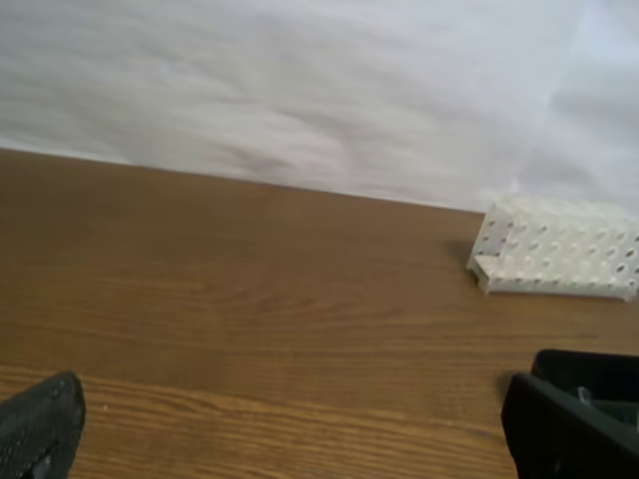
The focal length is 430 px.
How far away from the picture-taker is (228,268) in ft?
1.441

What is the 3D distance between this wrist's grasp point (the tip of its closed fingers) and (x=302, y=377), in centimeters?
24.4

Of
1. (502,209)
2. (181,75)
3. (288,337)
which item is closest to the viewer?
(288,337)

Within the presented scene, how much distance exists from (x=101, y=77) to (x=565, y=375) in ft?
2.042

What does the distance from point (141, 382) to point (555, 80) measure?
59.2cm

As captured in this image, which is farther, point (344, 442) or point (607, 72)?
point (607, 72)

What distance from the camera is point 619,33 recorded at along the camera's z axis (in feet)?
1.787

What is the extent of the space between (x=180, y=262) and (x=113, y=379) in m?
0.156

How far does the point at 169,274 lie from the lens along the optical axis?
1.360 ft

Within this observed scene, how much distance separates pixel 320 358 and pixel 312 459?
89mm

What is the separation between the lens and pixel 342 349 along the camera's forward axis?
1.194ft

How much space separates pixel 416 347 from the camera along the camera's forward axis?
38.1 centimetres

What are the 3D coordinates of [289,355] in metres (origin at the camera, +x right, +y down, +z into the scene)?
(-0.025, 0.094, 0.348)

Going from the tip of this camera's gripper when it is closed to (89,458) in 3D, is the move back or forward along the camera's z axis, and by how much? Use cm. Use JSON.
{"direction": "forward", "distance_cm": 15.0}

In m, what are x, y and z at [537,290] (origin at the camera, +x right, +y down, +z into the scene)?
(0.237, 0.056, 0.487)

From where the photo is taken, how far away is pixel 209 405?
0.294 metres

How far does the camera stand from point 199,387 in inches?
12.00

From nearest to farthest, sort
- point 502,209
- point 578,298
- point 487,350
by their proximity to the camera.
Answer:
1. point 487,350
2. point 502,209
3. point 578,298

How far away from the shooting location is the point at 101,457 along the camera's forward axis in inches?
9.79

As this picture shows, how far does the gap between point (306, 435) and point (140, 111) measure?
1.615 feet

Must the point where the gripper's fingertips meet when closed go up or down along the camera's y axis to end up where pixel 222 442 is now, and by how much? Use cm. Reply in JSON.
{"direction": "down", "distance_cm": 9.4}

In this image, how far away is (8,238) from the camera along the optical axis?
16.63 inches

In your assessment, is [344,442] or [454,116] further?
[454,116]

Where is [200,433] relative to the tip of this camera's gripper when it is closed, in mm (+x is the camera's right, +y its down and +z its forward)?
(-71, 90, 178)

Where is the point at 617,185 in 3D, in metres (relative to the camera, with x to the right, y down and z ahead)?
(0.420, -0.076, 0.636)

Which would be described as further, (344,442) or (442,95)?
(442,95)

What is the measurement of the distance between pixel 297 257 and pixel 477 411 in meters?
0.233
